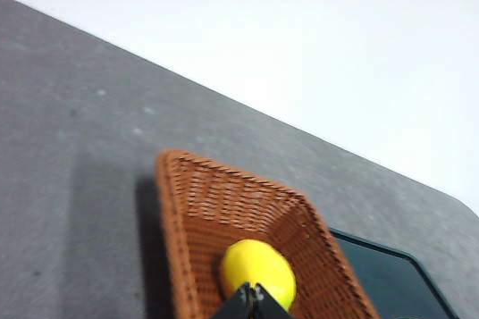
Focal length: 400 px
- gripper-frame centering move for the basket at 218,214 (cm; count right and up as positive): (-3.6, -8.1)
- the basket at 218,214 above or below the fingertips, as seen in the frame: above
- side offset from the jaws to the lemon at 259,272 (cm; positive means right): 0.6
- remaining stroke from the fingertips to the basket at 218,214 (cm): 29.3
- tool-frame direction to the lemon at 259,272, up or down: down
